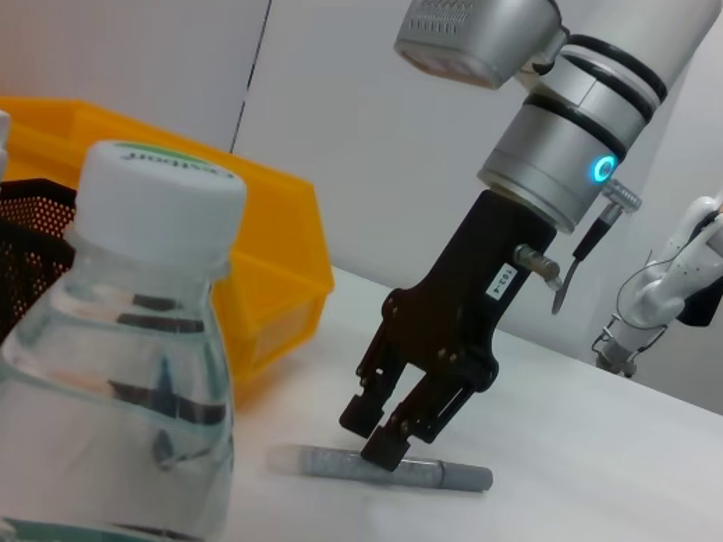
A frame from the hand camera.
**Question:** What is the depth value of the knife at (386, 468)? A rough figure will do. Answer in a sentence.
**Answer:** The depth is 0.44 m.

**Question:** Under 4 m from the camera, point (700, 289)?
**Answer:** yes

**Question:** Quick one: depth of point (4, 499)? A rough figure will do. Tell me briefly.
**Answer:** 0.15 m.

**Question:** Camera distance of point (61, 495)? A rough figure will do. Answer in a sentence.
**Answer:** I'd estimate 0.15 m.

**Question:** What's the z-distance of point (18, 466) from the camera? A rough figure will do. Tell me briefly.
**Answer:** About 0.15 m.

**Question:** Ranking point (64, 374) and point (563, 505) by distance from the camera, which comes out farther? Tell me briefly.
**Answer:** point (563, 505)

**Question:** How far is point (100, 301) from me, looking through this camera? A rough figure will do. Tell me briefly.
**Answer:** Roughly 0.16 m from the viewpoint.

**Question:** dist point (18, 466) to the knife at (386, 468)? A rough figure will do. Tell me briefly.
**Answer:** About 0.31 m, straight-line.

